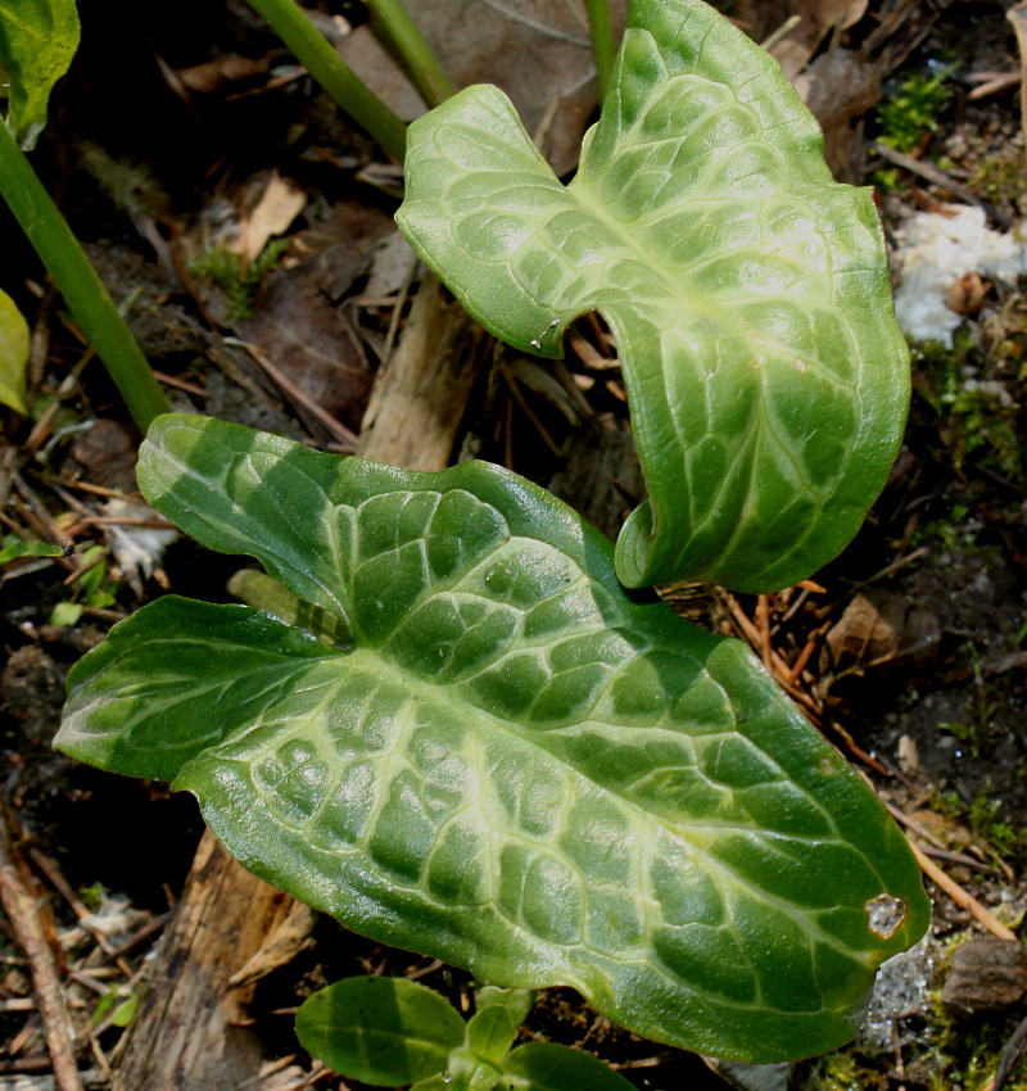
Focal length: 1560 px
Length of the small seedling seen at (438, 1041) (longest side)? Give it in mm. Approx. 63 mm
